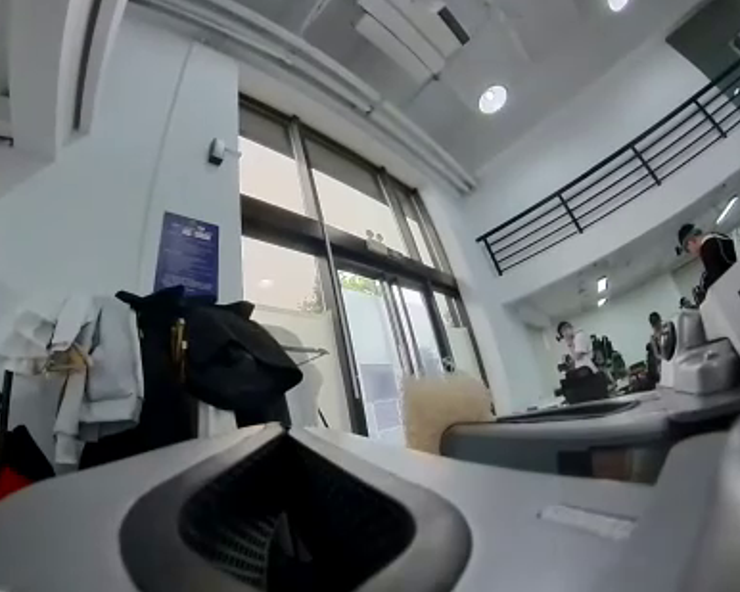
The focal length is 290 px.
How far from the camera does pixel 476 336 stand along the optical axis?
4.359 meters

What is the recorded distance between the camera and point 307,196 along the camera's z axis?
9.229 feet

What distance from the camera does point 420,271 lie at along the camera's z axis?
12.561 feet

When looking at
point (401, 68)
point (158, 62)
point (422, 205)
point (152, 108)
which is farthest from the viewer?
point (422, 205)

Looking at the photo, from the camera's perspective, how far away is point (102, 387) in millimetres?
502

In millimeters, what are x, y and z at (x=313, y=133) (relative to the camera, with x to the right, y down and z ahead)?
(-702, -2345, 3743)

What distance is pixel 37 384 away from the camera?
1.460 ft

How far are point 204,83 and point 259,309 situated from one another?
2.087 meters

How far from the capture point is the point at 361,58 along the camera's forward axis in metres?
3.572

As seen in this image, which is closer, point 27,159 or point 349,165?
point 27,159

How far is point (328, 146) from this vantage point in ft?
12.853

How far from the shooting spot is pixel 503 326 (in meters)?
4.751

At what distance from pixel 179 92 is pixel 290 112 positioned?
2062 mm

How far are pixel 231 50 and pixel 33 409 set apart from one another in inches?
150.47

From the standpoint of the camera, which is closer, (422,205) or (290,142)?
(290,142)

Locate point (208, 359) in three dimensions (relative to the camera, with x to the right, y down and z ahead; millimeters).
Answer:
(-414, 174, 662)

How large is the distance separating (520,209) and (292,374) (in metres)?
5.786

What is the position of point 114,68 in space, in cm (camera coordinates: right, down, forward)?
(-173.6, -173.9, 119.3)

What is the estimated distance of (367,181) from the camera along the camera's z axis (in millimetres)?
4296

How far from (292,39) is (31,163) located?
3.226 meters

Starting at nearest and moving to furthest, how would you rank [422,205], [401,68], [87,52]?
[87,52] → [401,68] → [422,205]

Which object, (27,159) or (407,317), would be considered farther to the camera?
(407,317)

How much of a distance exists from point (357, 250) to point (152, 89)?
91.02 inches
